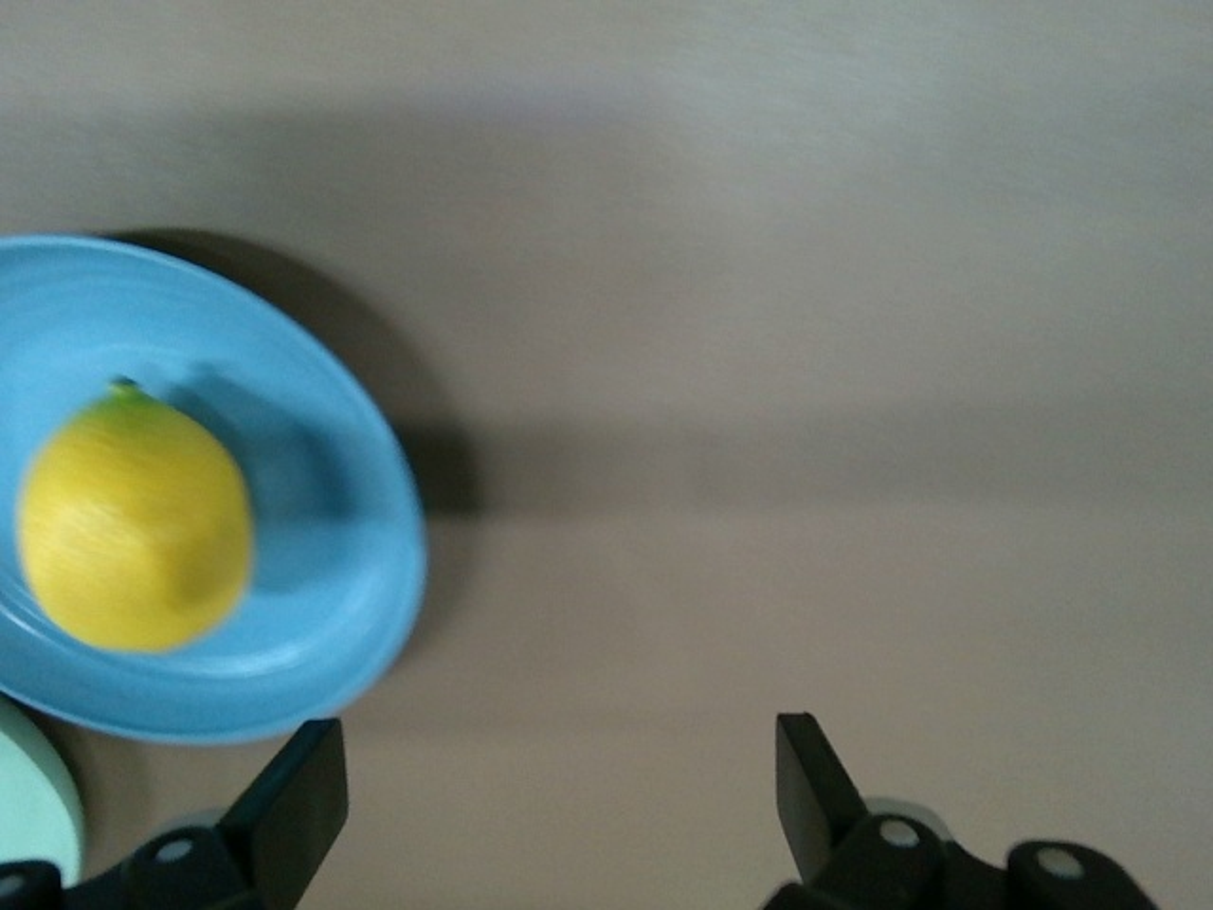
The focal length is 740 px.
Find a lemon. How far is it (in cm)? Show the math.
Pixel: (133, 503)
Endpoints: (47, 444), (223, 619)
Size in pixels = sqrt((223 - 47)^2 + (619 - 444)^2) = 248 px
Physical size: about 7.6 cm
Depth = focal length * physical size / size in pixels = 740 * 7.6 / 248 = 22.7 cm
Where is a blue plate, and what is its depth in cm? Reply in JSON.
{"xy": [95, 311], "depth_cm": 23.8}
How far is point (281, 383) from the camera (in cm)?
24.9
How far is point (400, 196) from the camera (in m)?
0.235
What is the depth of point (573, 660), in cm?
31.5
